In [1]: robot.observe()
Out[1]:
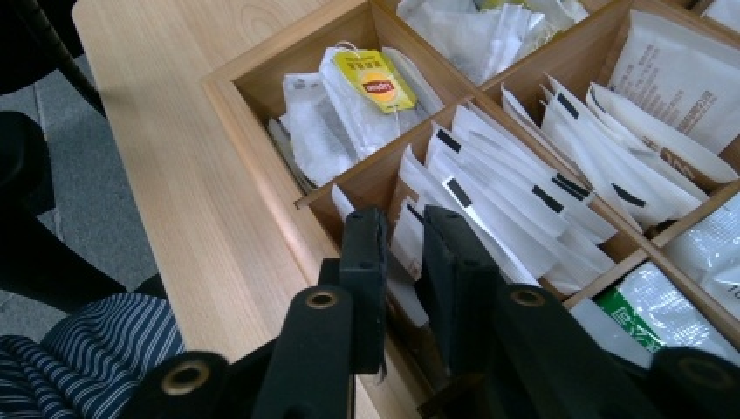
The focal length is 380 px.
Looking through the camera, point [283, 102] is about seventeen centimetres away.
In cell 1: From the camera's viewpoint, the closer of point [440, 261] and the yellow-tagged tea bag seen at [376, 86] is point [440, 261].
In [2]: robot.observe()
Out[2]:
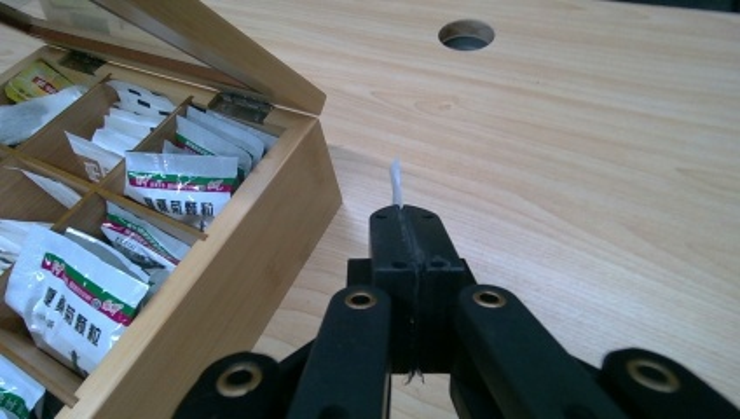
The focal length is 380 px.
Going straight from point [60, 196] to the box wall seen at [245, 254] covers twelve centimetres.
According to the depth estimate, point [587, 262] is twenty-one centimetres from the camera.
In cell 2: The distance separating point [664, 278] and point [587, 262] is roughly four centimetres.
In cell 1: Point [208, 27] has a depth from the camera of twenty-nine centimetres.
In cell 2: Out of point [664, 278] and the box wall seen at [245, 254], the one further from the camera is point [664, 278].
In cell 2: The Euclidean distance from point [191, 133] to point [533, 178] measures twenty-one centimetres.
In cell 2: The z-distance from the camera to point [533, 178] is twenty-five centimetres.
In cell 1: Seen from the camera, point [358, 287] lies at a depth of seven centimetres.
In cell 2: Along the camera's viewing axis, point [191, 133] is twenty centimetres out.
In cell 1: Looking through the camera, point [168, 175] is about twenty-four centimetres away.
